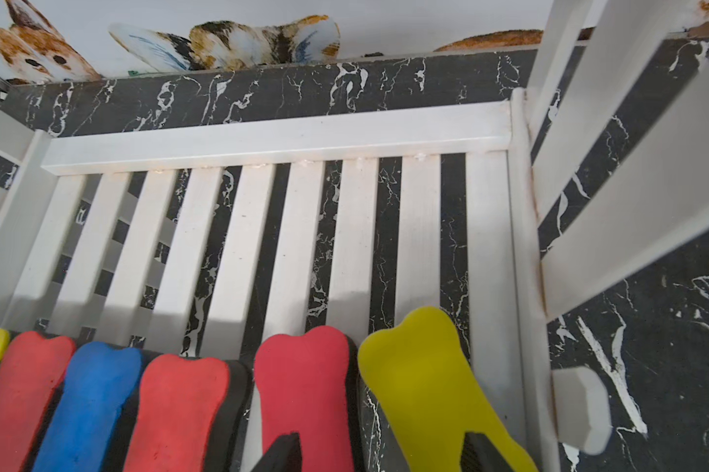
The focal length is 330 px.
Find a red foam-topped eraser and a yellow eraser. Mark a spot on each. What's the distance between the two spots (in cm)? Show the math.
Red foam-topped eraser: pixel (0, 469), depth ≈ 13.4 cm
Yellow eraser: pixel (417, 374), depth ≈ 12.0 cm
Gap in the image plane ≈ 17.4 cm
Depth gap = 13.4 - 12.0 = 1.4 cm
Total distance = √(gap in the image plane² + depth gap²) = √(17.4² + 1.4²) = 17.5 cm
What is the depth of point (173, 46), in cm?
43.3
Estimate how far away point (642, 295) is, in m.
0.253
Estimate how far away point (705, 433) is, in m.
0.220
